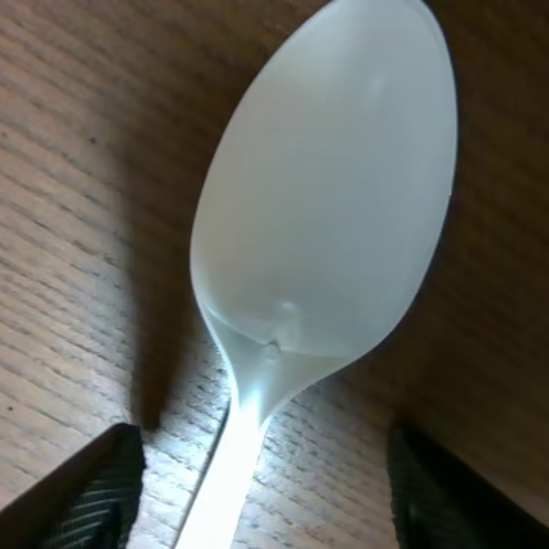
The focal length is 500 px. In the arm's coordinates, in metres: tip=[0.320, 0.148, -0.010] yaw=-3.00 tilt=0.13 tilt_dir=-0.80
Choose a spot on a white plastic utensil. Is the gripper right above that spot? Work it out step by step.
White plastic utensil: at (328, 182)
Where the gripper would land: (256, 441)
Offset right in the picture ≈ 0.011 m
Offset up in the picture ≈ 0.051 m
Picture right, in the arm's axes = (cos(yaw), sin(yaw)) = (cos(-3.00), sin(-3.00)) = (-0.990, -0.141)
Picture up, in the arm's axes = (-sin(yaw), cos(yaw)) = (0.141, -0.990)
Move = offset right × picture right + offset up × picture up = 0.011 × (-0.990, -0.141) + 0.051 × (0.141, -0.990) = (-0.004, -0.052) m
Target = tip + move = (0.320, 0.148) + (-0.004, -0.052) = (0.316, 0.096) m
Distance to move = √((-0.004)² + (-0.052)²) = 0.052 m
Lined up (within 0.02 m)? 0.052 ≥ 0.02, so no
